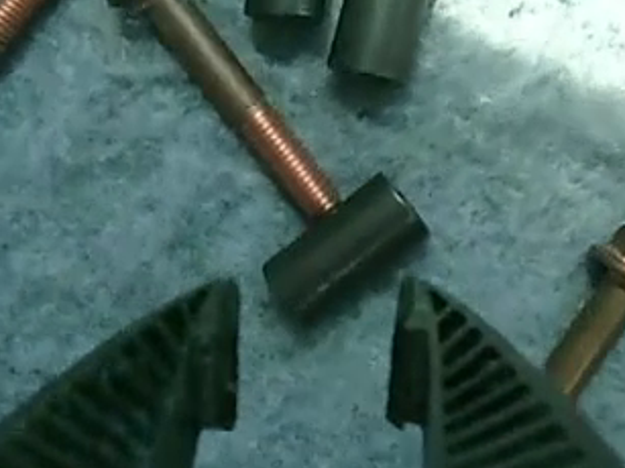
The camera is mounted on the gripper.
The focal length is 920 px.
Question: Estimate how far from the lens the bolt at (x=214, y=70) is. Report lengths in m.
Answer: Approx. 0.199m

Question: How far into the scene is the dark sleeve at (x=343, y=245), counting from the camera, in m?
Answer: Approx. 0.196m

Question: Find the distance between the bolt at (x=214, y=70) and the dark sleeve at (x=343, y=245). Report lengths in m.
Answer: Approx. 0.048m

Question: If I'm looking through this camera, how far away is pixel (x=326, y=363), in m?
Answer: Approx. 0.213m

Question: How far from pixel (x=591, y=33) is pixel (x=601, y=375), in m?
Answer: Approx. 0.076m

